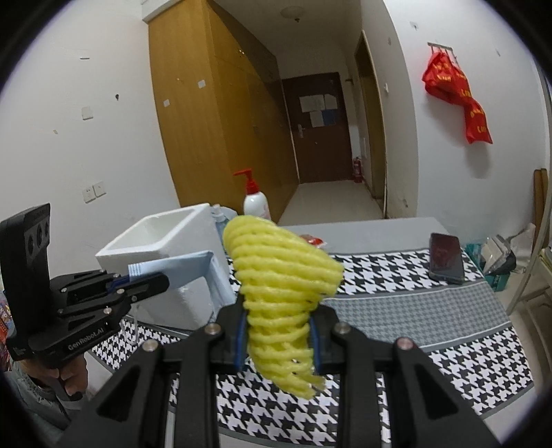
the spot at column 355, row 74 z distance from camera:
219cm
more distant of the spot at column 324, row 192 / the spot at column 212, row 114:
The spot at column 324, row 192
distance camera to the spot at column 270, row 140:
239cm
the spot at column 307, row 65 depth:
283cm
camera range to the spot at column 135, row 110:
112cm
